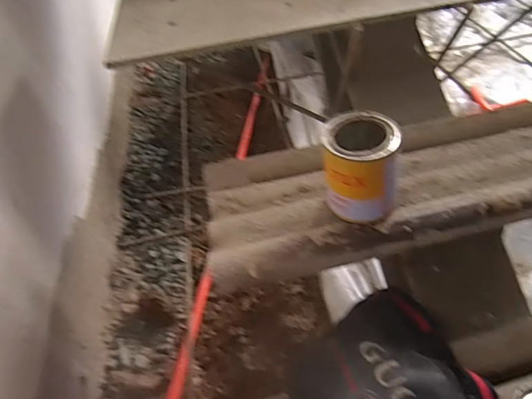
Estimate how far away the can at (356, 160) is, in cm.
50.6
